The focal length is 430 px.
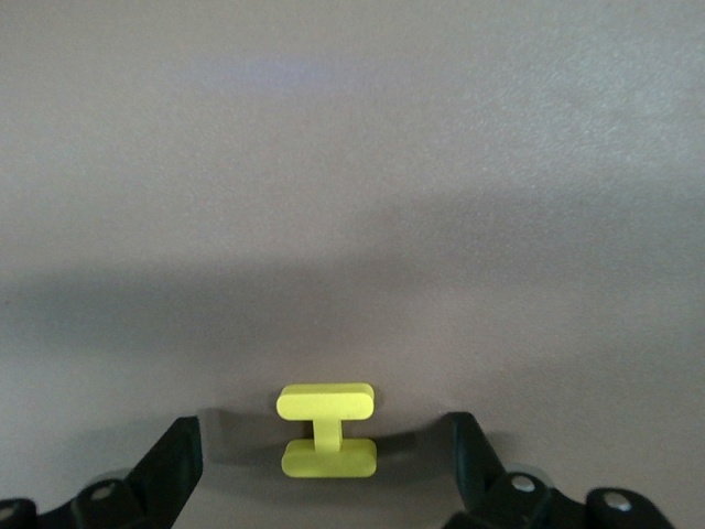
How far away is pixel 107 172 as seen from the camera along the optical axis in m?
0.145

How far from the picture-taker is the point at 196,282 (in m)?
0.147

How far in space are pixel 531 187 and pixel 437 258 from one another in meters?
0.036

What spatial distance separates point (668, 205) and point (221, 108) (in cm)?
14.5

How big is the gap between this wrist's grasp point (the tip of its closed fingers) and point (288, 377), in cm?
2.9

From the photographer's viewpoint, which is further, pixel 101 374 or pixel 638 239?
pixel 101 374

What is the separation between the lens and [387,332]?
5.65 inches

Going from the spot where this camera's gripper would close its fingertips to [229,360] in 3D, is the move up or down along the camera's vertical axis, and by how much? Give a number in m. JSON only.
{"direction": "up", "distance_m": 0.026}

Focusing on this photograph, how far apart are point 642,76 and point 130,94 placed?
6.38 inches

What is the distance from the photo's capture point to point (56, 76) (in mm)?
143

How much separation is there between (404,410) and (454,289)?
45 millimetres

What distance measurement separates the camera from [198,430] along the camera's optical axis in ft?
0.481

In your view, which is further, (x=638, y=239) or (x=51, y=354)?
(x=51, y=354)

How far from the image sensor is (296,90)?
0.447 feet

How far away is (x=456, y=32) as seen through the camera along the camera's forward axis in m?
0.130

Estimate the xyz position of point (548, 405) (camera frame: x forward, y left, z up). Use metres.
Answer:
(0.142, -0.065, -0.047)

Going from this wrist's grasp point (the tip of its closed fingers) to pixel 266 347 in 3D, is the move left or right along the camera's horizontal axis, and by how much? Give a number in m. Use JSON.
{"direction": "left", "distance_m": 0.020}

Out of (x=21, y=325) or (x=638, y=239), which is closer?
(x=638, y=239)

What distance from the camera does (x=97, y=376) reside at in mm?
155

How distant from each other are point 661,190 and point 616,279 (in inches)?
1.19

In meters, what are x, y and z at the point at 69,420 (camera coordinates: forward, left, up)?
(0.159, 0.107, -0.058)

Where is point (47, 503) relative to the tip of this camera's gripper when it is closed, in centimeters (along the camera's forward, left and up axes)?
(0.1, 10.9, -3.2)

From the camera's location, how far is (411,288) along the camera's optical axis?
141mm

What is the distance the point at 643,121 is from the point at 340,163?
94mm

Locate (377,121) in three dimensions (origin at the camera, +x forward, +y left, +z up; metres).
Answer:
(0.135, -0.007, 0.046)
